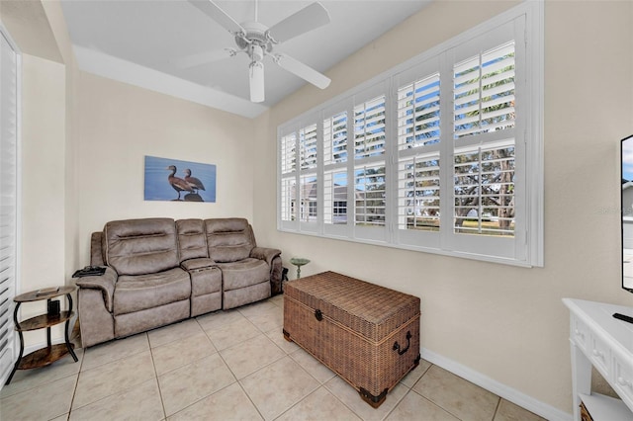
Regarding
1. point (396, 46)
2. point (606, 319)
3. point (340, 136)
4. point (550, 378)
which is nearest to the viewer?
point (606, 319)

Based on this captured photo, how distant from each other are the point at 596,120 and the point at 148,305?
3554 millimetres

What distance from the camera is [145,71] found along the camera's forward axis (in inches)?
113

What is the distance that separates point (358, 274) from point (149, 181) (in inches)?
119

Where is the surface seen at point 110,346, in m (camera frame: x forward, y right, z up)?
(2.12, -1.84, -1.21)

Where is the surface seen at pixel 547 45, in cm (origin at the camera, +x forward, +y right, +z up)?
(139, 135, 96)

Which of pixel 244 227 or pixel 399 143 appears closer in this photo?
pixel 399 143

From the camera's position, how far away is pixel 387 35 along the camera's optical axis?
2195 mm

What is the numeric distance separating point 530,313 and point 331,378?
54.0 inches

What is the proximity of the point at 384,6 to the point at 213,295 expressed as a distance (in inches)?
127

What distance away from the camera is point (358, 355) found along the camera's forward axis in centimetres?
158

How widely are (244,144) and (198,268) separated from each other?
7.59 ft

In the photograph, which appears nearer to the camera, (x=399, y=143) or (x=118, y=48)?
(x=399, y=143)

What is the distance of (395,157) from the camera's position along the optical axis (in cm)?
207

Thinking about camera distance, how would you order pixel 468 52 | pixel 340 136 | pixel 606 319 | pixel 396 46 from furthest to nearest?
pixel 340 136 → pixel 396 46 → pixel 468 52 → pixel 606 319

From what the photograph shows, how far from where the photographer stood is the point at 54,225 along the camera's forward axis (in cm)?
204

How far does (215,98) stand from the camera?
354 centimetres

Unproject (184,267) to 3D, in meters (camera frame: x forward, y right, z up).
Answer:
(2.87, -1.59, -0.69)

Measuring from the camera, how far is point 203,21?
2.10 metres

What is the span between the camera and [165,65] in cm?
276

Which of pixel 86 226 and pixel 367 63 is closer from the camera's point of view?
pixel 367 63

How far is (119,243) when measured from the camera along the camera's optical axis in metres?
2.75

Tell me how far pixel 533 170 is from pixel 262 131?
11.8 ft
